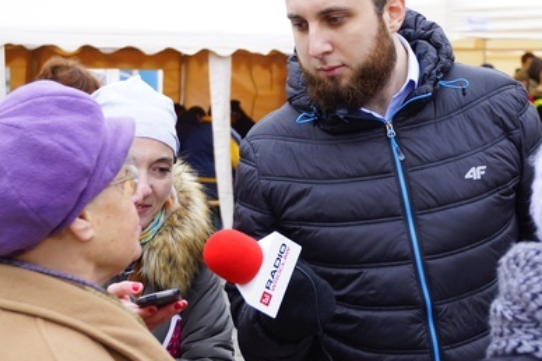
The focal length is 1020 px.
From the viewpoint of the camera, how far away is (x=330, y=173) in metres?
2.21

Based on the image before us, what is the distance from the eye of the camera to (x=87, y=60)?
39.0 feet

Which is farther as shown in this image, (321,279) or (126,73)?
(126,73)

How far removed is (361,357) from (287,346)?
0.16m

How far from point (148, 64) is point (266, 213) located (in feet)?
36.7

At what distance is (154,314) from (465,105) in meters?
0.82

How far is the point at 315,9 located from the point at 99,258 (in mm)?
811

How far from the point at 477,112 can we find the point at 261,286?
66 centimetres

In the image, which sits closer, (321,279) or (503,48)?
(321,279)

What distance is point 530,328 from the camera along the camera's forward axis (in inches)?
54.5

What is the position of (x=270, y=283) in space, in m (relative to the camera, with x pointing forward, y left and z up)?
(2.00, 0.00, -0.20)

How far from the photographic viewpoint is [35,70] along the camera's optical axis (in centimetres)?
1246

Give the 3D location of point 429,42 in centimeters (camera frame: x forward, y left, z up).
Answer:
(237, -37, 32)

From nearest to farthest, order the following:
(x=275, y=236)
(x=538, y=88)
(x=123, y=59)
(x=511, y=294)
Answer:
1. (x=511, y=294)
2. (x=275, y=236)
3. (x=538, y=88)
4. (x=123, y=59)

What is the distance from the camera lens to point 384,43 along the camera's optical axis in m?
2.24

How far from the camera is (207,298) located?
2588mm

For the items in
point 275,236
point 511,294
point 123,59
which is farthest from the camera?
point 123,59

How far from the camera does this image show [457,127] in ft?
7.36

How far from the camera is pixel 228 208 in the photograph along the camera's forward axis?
1024 centimetres

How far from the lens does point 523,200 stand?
7.58 feet

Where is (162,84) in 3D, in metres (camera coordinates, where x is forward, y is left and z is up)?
(13.44, 1.42, 1.27)

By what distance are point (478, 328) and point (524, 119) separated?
0.50 meters
